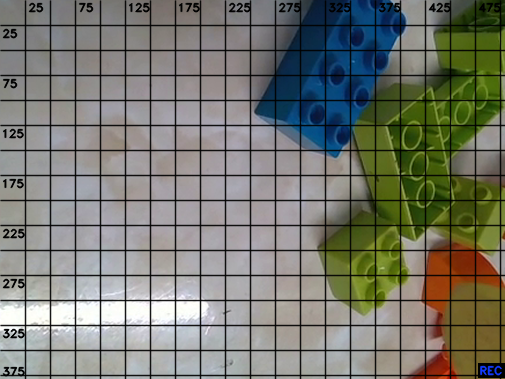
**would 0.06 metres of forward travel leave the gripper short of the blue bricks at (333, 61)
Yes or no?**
Yes.

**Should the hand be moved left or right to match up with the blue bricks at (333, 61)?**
Right.

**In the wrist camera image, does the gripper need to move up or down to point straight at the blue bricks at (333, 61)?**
Up.

